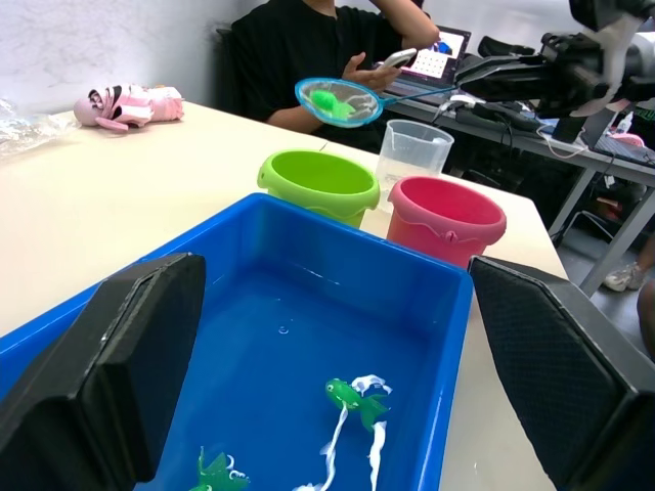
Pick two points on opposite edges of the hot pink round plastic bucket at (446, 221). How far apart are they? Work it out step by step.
True size ≈ 10.2 cm
Opposite edges: (390, 201), (497, 239)
Size in the image = sqrt((497 - 390)^2 + (239 - 201)^2) = 114 px
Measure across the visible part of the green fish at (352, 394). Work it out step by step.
True size ≈ 3.6 cm
Opposite edges: (333, 379), (379, 415)
Size in the image = sqrt((379 - 333)^2 + (415 - 379)^2) = 58 px
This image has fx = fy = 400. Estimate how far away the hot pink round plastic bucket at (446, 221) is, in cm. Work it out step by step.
Distance from the camera = focal length * true size / size in the image = 400 * 10.2 / 114 = 35.8 cm
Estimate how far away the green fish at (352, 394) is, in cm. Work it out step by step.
Distance from the camera = focal length * true size / size in the image = 400 * 3.6 / 58 = 24.8 cm
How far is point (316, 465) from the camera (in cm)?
22.0
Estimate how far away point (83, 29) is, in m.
0.673
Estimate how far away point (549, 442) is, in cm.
7.1
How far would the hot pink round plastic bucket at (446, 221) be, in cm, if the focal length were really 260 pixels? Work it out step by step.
Distance from the camera = focal length * true size / size in the image = 260 * 10.2 / 114 = 23.3 cm
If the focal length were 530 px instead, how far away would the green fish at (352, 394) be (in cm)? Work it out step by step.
Distance from the camera = focal length * true size / size in the image = 530 * 3.6 / 58 = 32.9 cm
